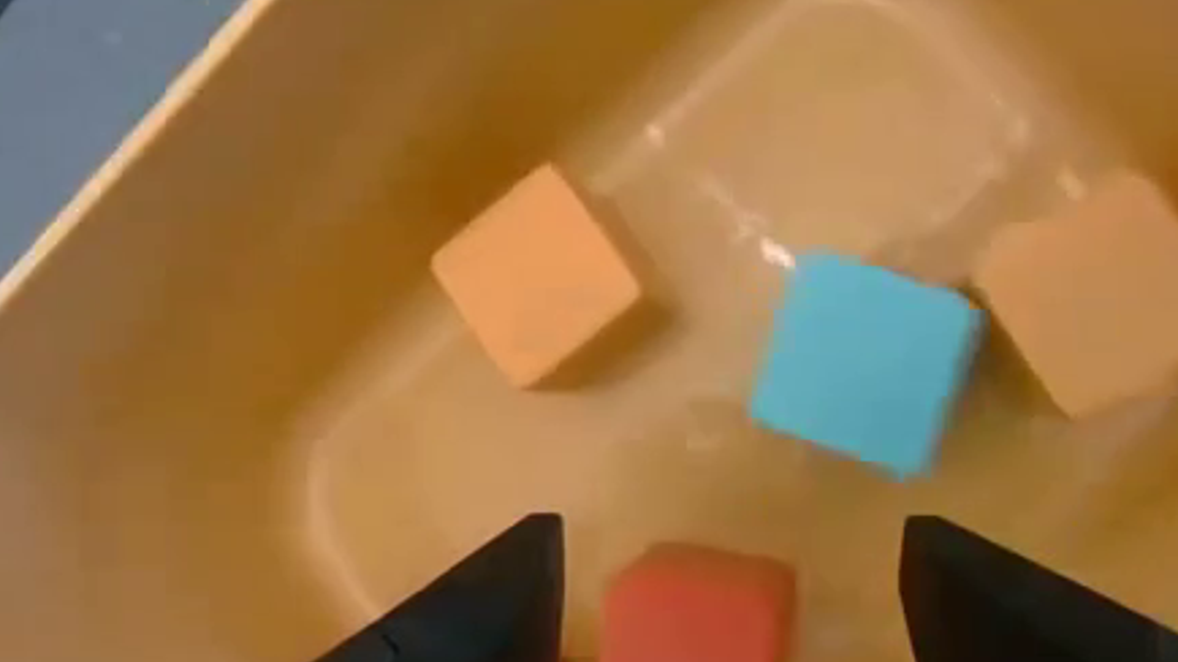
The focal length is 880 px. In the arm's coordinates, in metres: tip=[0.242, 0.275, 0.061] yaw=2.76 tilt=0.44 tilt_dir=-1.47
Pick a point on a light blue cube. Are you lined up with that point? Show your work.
Light blue cube: at (861, 362)
Going straight down, the gripper lands at: (774, 524)
Error right in the picture ≈ 0.017 m
Error up in the picture ≈ 0.028 m
Picture right, in the arm's axes = (cos(yaw), sin(yaw)) = (cos(2.76), sin(2.76)) = (-0.928, 0.372)
Picture up, in the arm's axes = (-sin(yaw), cos(yaw)) = (-0.372, -0.928)
Move = error right * picture right + error up * picture up = 0.017 * (-0.928, 0.372) + 0.028 * (-0.372, -0.928) = (-0.026, -0.020) m
Target = tip + move = (0.242, 0.275) + (-0.026, -0.020) = (0.216, 0.255) m
Distance to move = sqrt((-0.026)^2 + (-0.020)^2) = 0.033 m
Lined up (within 0.02 m)? 0.033 >= 0.02, so no
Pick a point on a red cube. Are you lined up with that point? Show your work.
Red cube: at (693, 652)
Going straight down, the gripper lands at: (774, 524)
Error right in the picture ≈ -0.011 m
Error up in the picture ≈ -0.019 m
Picture right, in the arm's axes = (cos(yaw), sin(yaw)) = (cos(2.76), sin(2.76)) = (-0.928, 0.372)
Picture up, in the arm's axes = (-sin(yaw), cos(yaw)) = (-0.372, -0.928)
Move = error right * picture right + error up * picture up = -0.011 * (-0.928, 0.372) + (-0.019) * (-0.372, -0.928) = (0.017, 0.014) m
Target = tip + move = (0.242, 0.275) + (0.017, 0.014) = (0.259, 0.289) m
Distance to move = sqrt(0.017^2 + 0.014^2) = 0.022 m
Lined up (within 0.02 m)? 0.022 >= 0.02, so no
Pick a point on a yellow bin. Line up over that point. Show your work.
Yellow bin: at (99, 435)
Going straight down, the gripper lands at: (774, 524)
Error right in the picture ≈ -0.113 m
Error up in the picture ≈ 0.017 m
Picture right, in the arm's axes = (cos(yaw), sin(yaw)) = (cos(2.76), sin(2.76)) = (-0.928, 0.372)
Picture up, in the arm's axes = (-sin(yaw), cos(yaw)) = (-0.372, -0.928)
Move = error right * picture right + error up * picture up = -0.113 * (-0.928, 0.372) + 0.017 * (-0.372, -0.928) = (0.099, -0.058) m
Target = tip + move = (0.242, 0.275) + (0.099, -0.058) = (0.341, 0.217) m
Distance to move = sqrt(0.099^2 + (-0.058)^2) = 0.115 m
Already lined up (within 0.02 m)? 0.115 >= 0.02, so no
